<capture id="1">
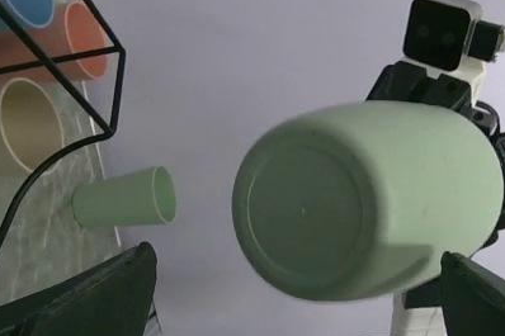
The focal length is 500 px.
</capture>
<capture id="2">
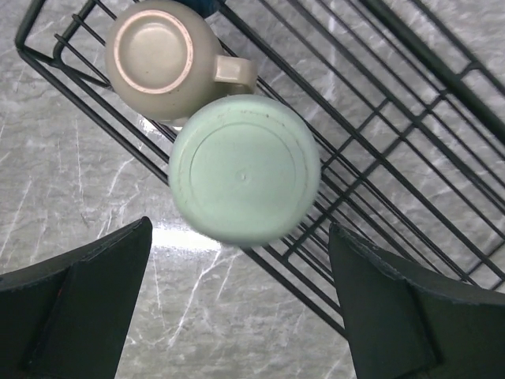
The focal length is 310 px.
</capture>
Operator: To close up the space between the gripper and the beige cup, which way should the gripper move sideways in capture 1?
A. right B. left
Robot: B. left
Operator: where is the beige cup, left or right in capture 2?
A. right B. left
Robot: B. left
